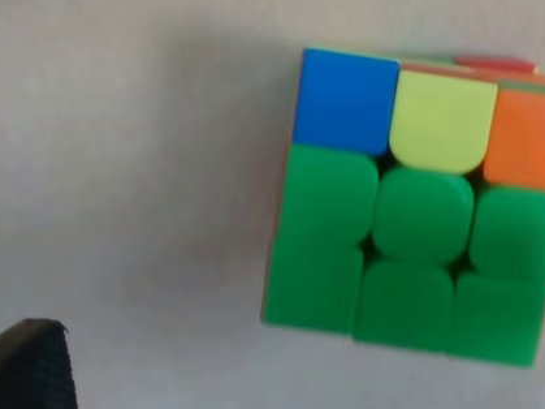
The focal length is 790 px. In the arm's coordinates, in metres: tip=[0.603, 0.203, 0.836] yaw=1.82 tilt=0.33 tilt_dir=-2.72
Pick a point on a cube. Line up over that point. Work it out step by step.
Cube: pixel (424, 214)
Going straight down, the gripper lands at: (397, 329)
Error right in the picture ≈ 0.005 m
Error up in the picture ≈ 0.020 m
Picture right, in the arm's axes = (cos(yaw), sin(yaw)) = (cos(1.82), sin(1.82)) = (-0.247, 0.969)
Picture up, in the arm's axes = (-sin(yaw), cos(yaw)) = (-0.969, -0.247)
Move = error right × picture right + error up × picture up = 0.005 × (-0.247, 0.969) + 0.020 × (-0.969, -0.247) = (-0.021, 0.000) m
Goal = tip + move = (0.603, 0.203) + (-0.021, 0.000) = (0.582, 0.203) m
Distance to move = √((-0.021)² + 0.000²) = 0.021 m
Lined up to begin with (within 0.02 m)? 0.021 ≥ 0.02, so no
